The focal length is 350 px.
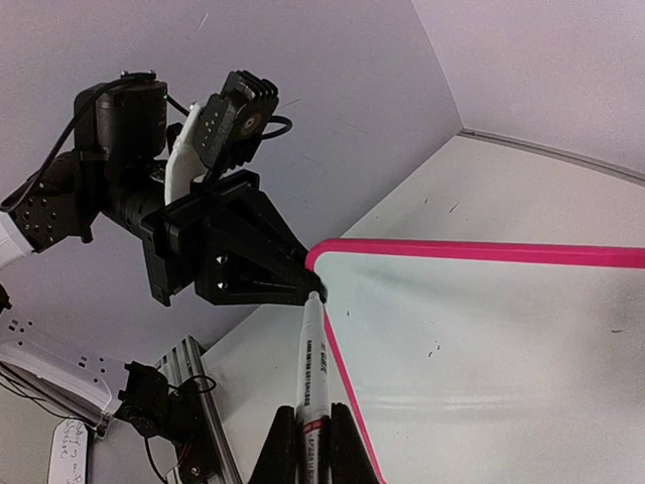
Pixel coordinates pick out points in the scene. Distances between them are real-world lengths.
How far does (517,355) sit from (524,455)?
84 mm

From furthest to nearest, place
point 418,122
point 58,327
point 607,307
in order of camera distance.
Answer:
point 418,122 → point 58,327 → point 607,307

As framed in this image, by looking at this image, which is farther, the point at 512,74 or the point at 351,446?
the point at 512,74

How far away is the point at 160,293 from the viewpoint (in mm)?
202

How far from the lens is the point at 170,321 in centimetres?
60.3

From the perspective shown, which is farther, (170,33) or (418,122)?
(418,122)

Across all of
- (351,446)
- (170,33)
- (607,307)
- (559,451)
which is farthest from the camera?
(170,33)

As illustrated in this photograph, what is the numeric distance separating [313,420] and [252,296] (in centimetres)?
13.7

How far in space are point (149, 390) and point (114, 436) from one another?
1.027 ft

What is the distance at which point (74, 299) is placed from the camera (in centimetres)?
50.4

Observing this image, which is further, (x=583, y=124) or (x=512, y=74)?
(x=512, y=74)

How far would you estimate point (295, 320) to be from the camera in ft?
1.86

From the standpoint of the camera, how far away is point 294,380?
47.8cm

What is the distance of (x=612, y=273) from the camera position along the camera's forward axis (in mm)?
92

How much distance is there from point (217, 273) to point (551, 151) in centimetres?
62.7

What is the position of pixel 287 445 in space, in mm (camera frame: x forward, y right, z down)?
(74, -7, 49)

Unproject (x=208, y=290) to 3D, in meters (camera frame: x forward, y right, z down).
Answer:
(0.219, -0.070, 0.032)

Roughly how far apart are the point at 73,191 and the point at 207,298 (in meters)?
0.14

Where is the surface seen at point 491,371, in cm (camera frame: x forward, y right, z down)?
(14.7, 8.6, 6.3)

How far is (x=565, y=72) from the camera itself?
40.5 centimetres

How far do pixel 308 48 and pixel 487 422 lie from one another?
57.8cm

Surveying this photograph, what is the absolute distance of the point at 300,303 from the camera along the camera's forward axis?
20.6 cm

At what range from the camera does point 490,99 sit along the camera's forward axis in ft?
1.96
